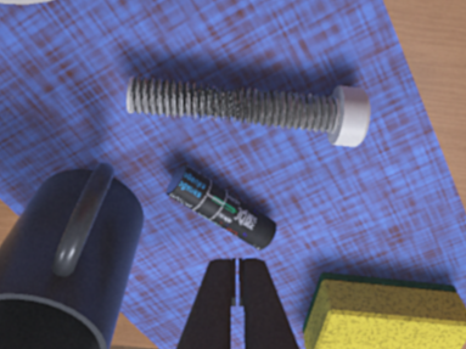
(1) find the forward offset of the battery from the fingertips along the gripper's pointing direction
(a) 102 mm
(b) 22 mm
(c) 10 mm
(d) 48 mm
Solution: (a)
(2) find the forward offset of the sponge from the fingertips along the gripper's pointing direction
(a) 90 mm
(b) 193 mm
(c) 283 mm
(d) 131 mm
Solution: (a)
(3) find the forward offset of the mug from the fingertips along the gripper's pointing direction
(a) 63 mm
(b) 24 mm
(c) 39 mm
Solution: (c)
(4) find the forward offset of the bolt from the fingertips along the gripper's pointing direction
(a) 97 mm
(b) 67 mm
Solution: (a)
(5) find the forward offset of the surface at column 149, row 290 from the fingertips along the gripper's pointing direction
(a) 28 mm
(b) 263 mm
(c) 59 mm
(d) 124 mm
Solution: (d)
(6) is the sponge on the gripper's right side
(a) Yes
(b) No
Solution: (a)
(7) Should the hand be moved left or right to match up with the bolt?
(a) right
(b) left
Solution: (a)
